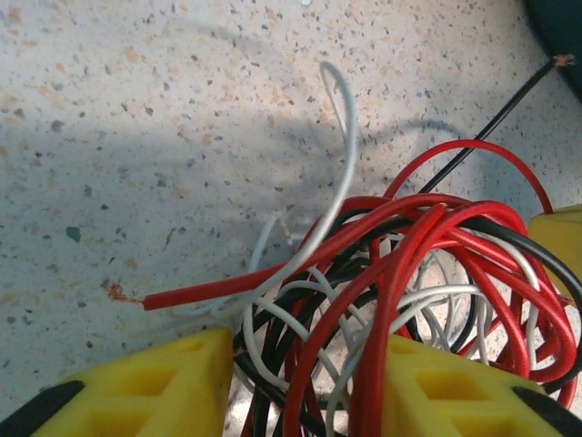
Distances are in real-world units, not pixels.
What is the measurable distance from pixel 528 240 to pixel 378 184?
6.6 centimetres

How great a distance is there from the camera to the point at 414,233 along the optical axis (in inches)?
3.00

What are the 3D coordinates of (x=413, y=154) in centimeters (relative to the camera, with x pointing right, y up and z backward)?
(5.5, 2.9, -15.9)

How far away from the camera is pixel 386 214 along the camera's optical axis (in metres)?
0.088

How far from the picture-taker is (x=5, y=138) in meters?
0.087

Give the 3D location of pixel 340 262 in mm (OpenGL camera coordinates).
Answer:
(15, -14, -109)

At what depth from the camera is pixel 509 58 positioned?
203 mm

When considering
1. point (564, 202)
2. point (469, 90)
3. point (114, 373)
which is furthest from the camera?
point (564, 202)

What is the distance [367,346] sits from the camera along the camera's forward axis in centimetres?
7.0

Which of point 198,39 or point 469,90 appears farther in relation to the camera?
point 469,90

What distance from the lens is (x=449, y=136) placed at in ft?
0.567

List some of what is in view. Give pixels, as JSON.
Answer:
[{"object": "tangled cables", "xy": [427, 264]}]

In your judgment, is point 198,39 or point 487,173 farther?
point 487,173

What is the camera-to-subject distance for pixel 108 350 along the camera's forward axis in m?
0.096

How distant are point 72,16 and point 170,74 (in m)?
0.028

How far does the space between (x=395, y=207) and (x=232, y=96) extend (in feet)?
0.215

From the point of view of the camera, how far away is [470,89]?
0.601ft

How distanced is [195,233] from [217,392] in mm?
48
